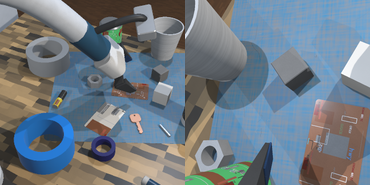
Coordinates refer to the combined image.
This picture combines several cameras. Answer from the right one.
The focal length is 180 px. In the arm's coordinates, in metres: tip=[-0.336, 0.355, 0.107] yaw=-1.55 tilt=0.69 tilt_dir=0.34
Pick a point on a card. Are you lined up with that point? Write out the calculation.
Card: at (335, 144)
Spot straight below the gripper: (331, 147)
Error right in the image ≈ 0.003 m
Error up in the image ≈ 0.003 m
Image right, in the arm's axes = (cos(yaw), sin(yaw)) = (cos(-1.55), sin(-1.55)) = (0.021, -1.000)
Image up, in the arm's axes = (-sin(yaw), cos(yaw)) = (1.000, 0.021)
Move = error right × image right + error up × image up = 0.003 × (0.021, -1.000) + 0.003 × (1.000, 0.021) = (0.003, -0.003) m
New position = tip + move = (-0.336, 0.355) + (0.003, -0.003) = (-0.333, 0.352) m
Length of the move = √(0.003² + (-0.003)²) = 0.004 m
Lined up (within 0.02 m)? 0.004 < 0.02, so yes
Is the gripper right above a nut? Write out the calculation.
Nut: at (207, 153)
Spot straight below the gripper: (331, 147)
Error right in the image ≈ -0.139 m
Error up in the image ≈ -0.009 m
Image right, in the arm's axes = (cos(yaw), sin(yaw)) = (cos(-1.55), sin(-1.55)) = (0.021, -1.000)
Image up, in the arm's axes = (-sin(yaw), cos(yaw)) = (1.000, 0.021)
Move = error right × image right + error up × image up = -0.139 × (0.021, -1.000) + (-0.009) × (1.000, 0.021) = (-0.012, 0.139) m
New position = tip + move = (-0.336, 0.355) + (-0.012, 0.139) = (-0.348, 0.494) m
Length of the move = √((-0.012)² + 0.139²) = 0.140 m
Lined up (within 0.02 m)? 0.140 ≥ 0.02, so no
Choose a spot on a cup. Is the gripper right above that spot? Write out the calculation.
Cup: at (206, 43)
Spot straight below the gripper: (331, 147)
Error right in the image ≈ -0.097 m
Error up in the image ≈ 0.088 m
Image right, in the arm's axes = (cos(yaw), sin(yaw)) = (cos(-1.55), sin(-1.55)) = (0.021, -1.000)
Image up, in the arm's axes = (-sin(yaw), cos(yaw)) = (1.000, 0.021)
Move = error right × image right + error up × image up = -0.097 × (0.021, -1.000) + 0.088 × (1.000, 0.021) = (0.086, 0.099) m
New position = tip + move = (-0.336, 0.355) + (0.086, 0.099) = (-0.250, 0.454) m
Length of the move = √(0.086² + 0.099²) = 0.131 m
Lined up (within 0.02 m)? 0.131 ≥ 0.02, so no
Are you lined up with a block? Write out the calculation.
Block: at (367, 69)
Spot straight below the gripper: (331, 147)
Error right in the image ≈ 0.035 m
Error up in the image ≈ 0.065 m
Image right, in the arm's axes = (cos(yaw), sin(yaw)) = (cos(-1.55), sin(-1.55)) = (0.021, -1.000)
Image up, in the arm's axes = (-sin(yaw), cos(yaw)) = (1.000, 0.021)
Move = error right × image right + error up × image up = 0.035 × (0.021, -1.000) + 0.065 × (1.000, 0.021) = (0.066, -0.034) m
New position = tip + move = (-0.336, 0.355) + (0.066, -0.034) = (-0.270, 0.321) m
Length of the move = √(0.066² + (-0.034)²) = 0.074 m
Lined up (within 0.02 m)? 0.074 ≥ 0.02, so no
